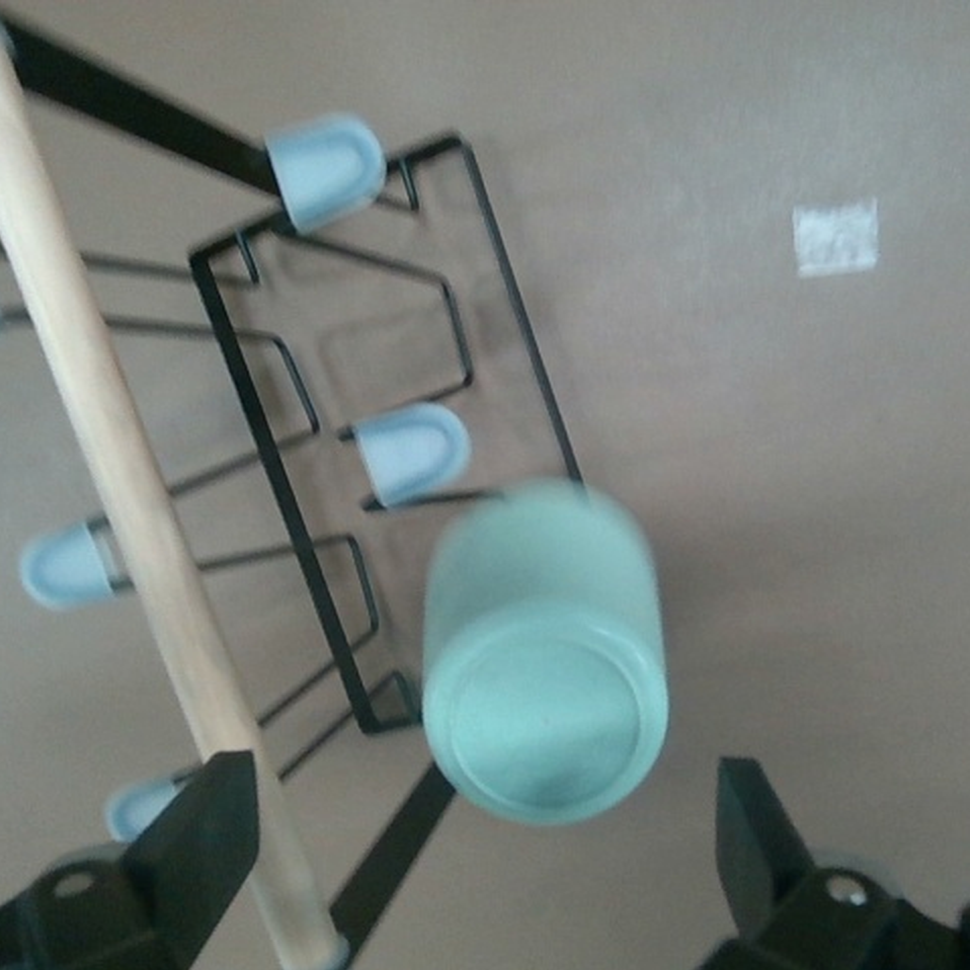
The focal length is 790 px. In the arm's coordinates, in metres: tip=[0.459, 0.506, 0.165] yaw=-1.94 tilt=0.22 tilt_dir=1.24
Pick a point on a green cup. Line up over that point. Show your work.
Green cup: pixel (543, 661)
Going straight down, the gripper lands at: (525, 720)
Error right in the image ≈ 0.005 m
Error up in the image ≈ 0.016 m
Image right, in the arm's axes = (cos(yaw), sin(yaw)) = (cos(-1.94), sin(-1.94)) = (-0.361, -0.933)
Image up, in the arm's axes = (-sin(yaw), cos(yaw)) = (0.933, -0.361)
Move = error right × image right + error up × image up = 0.005 × (-0.361, -0.933) + 0.016 × (0.933, -0.361) = (0.013, -0.010) m
Target = tip + move = (0.459, 0.506) + (0.013, -0.010) = (0.472, 0.496) m
Distance to move = √(0.013² + (-0.010)²) = 0.016 m
Lined up before the move (within 0.02 m)? 0.016 < 0.02, so yes
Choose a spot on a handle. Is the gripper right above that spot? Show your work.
Handle: pixel (128, 478)
Going straight down, the gripper lands at: (525, 720)
Error right in the image ≈ -0.080 m
Error up in the image ≈ 0.062 m
Image right, in the arm's axes = (cos(yaw), sin(yaw)) = (cos(-1.94), sin(-1.94)) = (-0.361, -0.933)
Image up, in the arm's axes = (-sin(yaw), cos(yaw)) = (0.933, -0.361)
Move = error right × image right + error up × image up = -0.080 × (-0.361, -0.933) + 0.062 × (0.933, -0.361) = (0.087, 0.052) m
Target = tip + move = (0.459, 0.506) + (0.087, 0.052) = (0.546, 0.558) m
Distance to move = √(0.087² + 0.052²) = 0.101 m
Lined up (within 0.02 m)? 0.101 ≥ 0.02, so no
